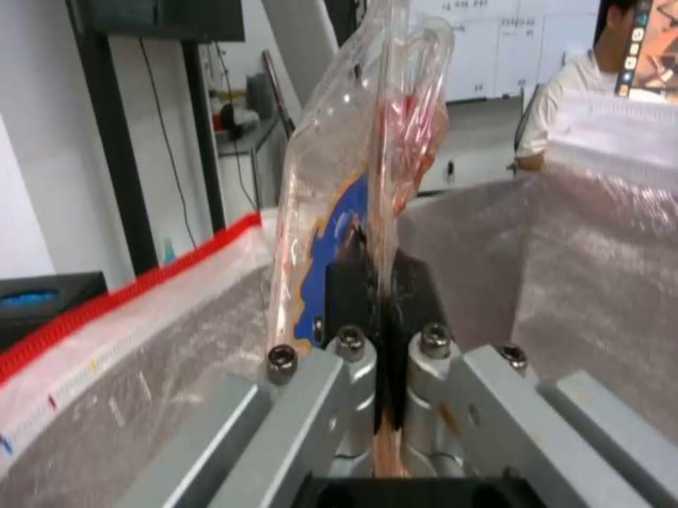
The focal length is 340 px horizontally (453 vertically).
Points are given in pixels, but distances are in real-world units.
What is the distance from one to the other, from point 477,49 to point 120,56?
7.691 feet

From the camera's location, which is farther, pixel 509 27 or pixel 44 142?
pixel 509 27

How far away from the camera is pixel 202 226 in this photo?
1.348 m

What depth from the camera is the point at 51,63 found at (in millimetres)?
664

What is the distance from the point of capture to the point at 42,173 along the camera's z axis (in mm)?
649

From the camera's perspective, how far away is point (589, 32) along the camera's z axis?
2.476 metres

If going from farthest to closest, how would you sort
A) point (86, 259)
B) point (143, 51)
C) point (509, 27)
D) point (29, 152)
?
1. point (509, 27)
2. point (143, 51)
3. point (86, 259)
4. point (29, 152)

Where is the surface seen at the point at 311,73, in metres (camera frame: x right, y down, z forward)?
(-0.122, -0.612, 1.554)

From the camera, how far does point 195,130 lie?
50.47 inches

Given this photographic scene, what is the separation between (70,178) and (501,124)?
9.541 feet

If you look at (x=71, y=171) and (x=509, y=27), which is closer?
(x=71, y=171)

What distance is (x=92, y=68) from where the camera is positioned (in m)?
0.661

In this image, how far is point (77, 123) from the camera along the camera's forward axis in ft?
2.374

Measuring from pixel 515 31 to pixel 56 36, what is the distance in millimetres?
2694

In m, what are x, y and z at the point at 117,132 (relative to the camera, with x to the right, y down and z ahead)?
(-0.460, -0.187, 0.711)

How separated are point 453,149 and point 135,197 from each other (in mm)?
2569

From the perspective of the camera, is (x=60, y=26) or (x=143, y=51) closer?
(x=60, y=26)

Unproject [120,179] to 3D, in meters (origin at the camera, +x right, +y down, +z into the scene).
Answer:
(-0.476, -0.120, 0.745)

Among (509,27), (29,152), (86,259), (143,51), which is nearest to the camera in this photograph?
(29,152)

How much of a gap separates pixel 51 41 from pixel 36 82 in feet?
0.247

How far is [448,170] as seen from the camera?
2902 mm

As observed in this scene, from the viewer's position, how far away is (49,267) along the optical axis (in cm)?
66.7

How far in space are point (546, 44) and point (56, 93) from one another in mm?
2915
